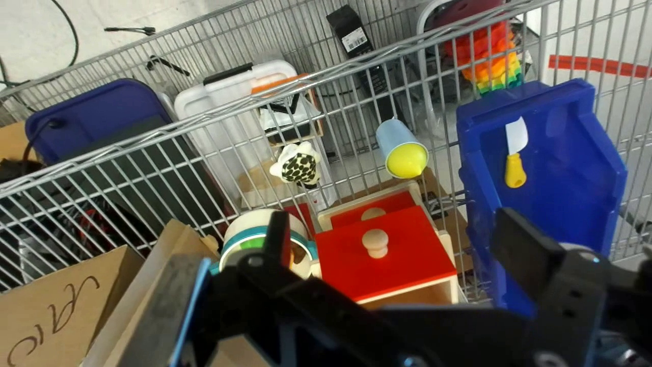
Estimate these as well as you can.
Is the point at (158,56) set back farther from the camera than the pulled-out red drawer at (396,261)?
yes
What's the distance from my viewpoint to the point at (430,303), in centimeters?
roughly 35.3 cm
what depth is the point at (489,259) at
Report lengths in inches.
roughly 17.9 in
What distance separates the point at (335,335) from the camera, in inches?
roughly 3.1 in
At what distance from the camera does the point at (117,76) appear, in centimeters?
roughly 104.7 cm
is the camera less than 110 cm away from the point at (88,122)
yes
